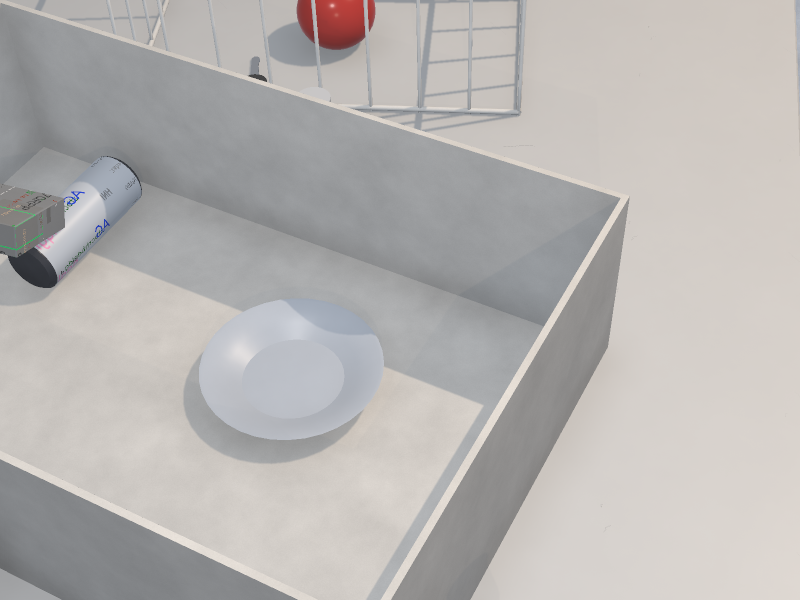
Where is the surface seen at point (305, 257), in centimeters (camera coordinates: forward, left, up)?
(113.2, 8.5, 3.8)

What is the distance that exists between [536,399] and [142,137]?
49.1 centimetres

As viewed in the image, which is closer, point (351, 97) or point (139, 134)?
point (139, 134)

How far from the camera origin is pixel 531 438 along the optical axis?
90.1 cm

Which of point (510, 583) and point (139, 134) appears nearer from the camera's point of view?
point (510, 583)

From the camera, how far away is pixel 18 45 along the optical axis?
1157 mm

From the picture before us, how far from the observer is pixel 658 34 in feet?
4.455

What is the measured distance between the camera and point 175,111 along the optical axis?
111.2cm

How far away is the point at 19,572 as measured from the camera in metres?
0.907

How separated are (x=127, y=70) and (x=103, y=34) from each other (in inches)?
1.45

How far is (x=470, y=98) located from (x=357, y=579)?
0.545 metres

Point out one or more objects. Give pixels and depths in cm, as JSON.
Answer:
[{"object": "can", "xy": [82, 220], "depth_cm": 110.8}]

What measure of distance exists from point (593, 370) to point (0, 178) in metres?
0.596

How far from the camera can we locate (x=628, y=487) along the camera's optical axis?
3.140ft

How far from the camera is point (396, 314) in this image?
42.59 inches

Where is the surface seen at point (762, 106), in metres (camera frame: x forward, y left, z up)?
(1.269, -0.366, 0.195)

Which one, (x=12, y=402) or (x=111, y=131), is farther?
(x=111, y=131)

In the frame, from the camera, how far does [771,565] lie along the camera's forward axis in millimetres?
908
